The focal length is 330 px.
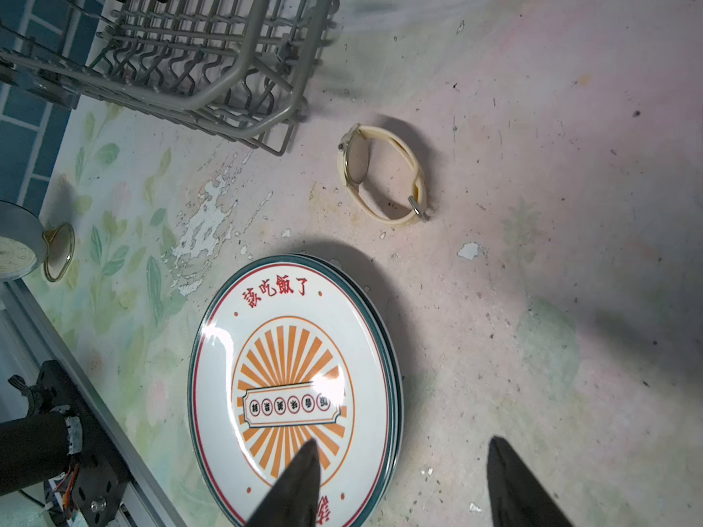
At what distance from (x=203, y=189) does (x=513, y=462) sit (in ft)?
1.077

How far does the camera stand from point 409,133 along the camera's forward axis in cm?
21.8

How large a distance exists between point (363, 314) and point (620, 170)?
15.7cm

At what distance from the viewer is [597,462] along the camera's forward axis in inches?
5.79

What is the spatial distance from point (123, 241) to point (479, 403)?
39.7 centimetres

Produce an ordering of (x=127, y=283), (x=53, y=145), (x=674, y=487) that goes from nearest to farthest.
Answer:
(x=674, y=487) < (x=127, y=283) < (x=53, y=145)

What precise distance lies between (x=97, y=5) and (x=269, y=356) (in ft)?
1.654

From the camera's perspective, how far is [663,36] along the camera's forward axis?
14.6 cm

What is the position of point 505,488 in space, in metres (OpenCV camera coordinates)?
(0.035, 0.048, 0.070)

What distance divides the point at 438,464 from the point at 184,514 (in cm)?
24.7

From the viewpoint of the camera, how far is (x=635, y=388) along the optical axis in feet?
0.462

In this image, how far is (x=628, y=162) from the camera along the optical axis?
5.89 inches

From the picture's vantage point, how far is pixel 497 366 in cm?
17.6

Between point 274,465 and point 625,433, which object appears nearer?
point 625,433

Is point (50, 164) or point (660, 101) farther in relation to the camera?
point (50, 164)

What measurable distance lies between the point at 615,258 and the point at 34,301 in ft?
2.154

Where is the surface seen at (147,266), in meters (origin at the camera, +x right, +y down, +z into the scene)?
(-0.206, 0.003, 0.369)

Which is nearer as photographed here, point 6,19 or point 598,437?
point 598,437

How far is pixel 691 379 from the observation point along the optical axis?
5.11 inches

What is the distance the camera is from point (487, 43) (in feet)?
0.636

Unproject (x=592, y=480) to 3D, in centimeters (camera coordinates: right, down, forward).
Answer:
(12.1, 10.1, 14.7)

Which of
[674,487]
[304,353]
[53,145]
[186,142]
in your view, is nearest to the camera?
[674,487]

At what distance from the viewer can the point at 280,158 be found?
0.280 m
